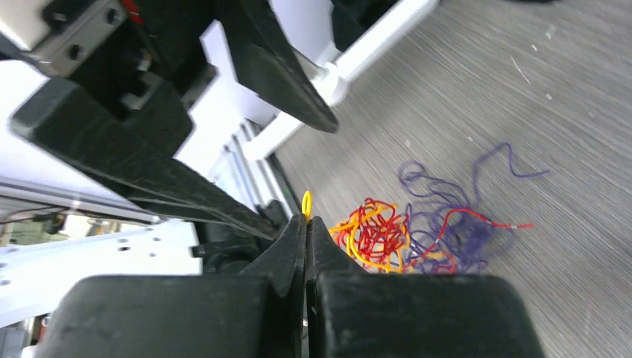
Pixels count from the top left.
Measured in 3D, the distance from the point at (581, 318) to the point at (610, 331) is 15 mm.
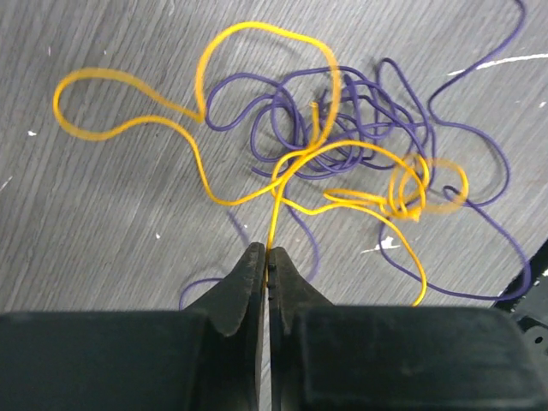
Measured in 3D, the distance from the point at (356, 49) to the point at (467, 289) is 169 mm.
